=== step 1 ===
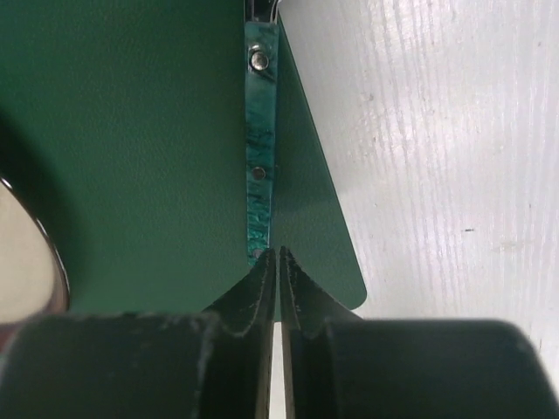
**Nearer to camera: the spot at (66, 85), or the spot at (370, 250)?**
the spot at (66, 85)

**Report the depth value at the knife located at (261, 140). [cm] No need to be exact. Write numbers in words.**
fourteen centimetres

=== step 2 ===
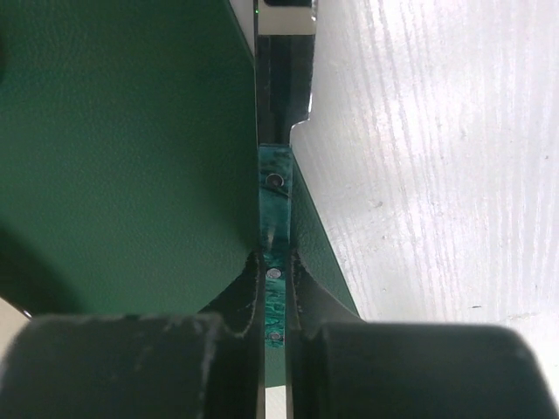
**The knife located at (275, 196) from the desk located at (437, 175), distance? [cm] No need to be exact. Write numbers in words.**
six centimetres

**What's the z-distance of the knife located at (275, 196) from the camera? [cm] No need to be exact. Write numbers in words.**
twelve centimetres

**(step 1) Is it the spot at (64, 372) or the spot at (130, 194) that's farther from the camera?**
the spot at (130, 194)

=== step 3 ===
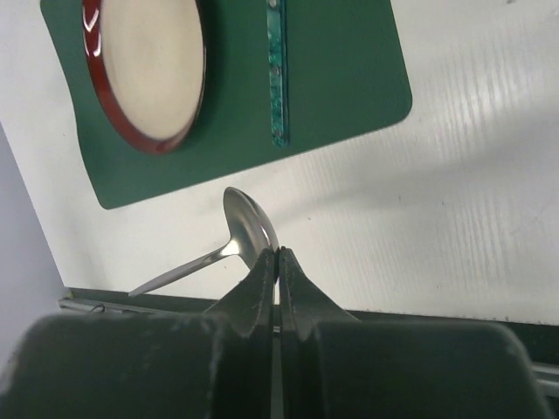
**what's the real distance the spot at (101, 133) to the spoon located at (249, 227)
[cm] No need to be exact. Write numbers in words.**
forty centimetres

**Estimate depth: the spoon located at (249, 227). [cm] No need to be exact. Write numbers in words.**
fourteen centimetres

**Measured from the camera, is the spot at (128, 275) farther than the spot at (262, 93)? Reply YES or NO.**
YES

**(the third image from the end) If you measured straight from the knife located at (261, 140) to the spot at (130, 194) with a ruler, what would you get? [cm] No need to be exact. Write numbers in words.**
eight centimetres

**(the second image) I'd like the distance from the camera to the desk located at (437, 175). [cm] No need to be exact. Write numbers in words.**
thirteen centimetres

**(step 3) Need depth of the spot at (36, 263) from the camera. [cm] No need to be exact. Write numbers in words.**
eighty centimetres

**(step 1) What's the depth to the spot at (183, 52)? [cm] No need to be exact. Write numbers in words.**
thirteen centimetres

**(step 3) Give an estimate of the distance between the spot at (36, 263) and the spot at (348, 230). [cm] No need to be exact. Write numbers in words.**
eighty-three centimetres

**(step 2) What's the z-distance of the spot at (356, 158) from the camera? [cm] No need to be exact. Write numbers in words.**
twelve centimetres

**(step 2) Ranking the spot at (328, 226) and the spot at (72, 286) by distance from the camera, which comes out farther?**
the spot at (72, 286)

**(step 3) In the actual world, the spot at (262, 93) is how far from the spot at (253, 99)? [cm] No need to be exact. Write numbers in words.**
one centimetre

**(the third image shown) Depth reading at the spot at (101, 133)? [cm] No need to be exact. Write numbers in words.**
forty-five centimetres

